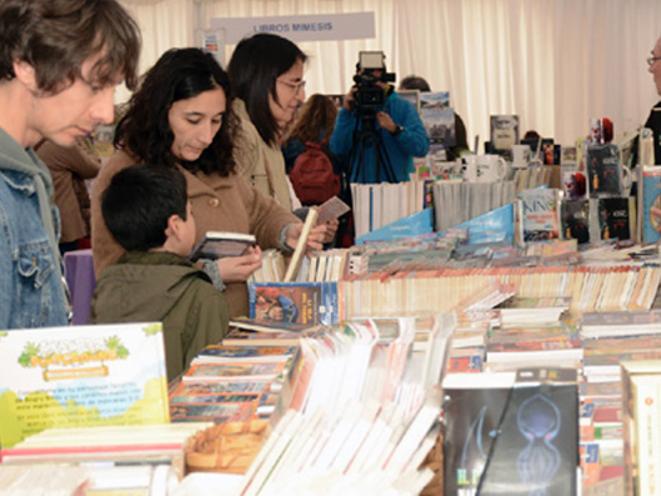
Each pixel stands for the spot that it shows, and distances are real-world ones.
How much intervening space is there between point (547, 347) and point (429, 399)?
0.84 m

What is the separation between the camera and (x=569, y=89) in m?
12.1

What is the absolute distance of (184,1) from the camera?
1221 centimetres

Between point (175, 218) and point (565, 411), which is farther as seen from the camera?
point (175, 218)

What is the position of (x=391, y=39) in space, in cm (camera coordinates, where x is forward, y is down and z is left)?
(1215, -227, -67)

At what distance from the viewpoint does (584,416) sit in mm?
2139

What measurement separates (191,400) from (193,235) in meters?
1.05

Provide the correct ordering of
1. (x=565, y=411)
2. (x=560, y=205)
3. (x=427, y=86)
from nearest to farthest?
(x=565, y=411), (x=560, y=205), (x=427, y=86)

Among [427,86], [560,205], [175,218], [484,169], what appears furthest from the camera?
[427,86]

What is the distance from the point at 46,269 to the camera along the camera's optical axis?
2.06m

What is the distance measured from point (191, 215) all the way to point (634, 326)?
1.47m

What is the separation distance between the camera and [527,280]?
11.8ft

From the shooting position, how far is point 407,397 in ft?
6.12

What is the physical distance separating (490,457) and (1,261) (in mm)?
886

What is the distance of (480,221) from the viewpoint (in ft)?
15.6

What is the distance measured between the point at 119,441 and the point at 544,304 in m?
1.97

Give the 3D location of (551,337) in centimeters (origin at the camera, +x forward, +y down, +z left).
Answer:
(275, 22, -55)

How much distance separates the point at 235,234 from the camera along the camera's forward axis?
351 centimetres

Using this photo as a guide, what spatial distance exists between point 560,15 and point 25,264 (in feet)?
34.8

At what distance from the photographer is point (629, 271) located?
3515 millimetres

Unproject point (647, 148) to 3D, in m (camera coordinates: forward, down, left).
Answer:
(6.11, -0.56, -1.77)

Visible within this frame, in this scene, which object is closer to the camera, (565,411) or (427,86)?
(565,411)

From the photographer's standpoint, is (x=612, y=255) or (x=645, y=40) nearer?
(x=612, y=255)
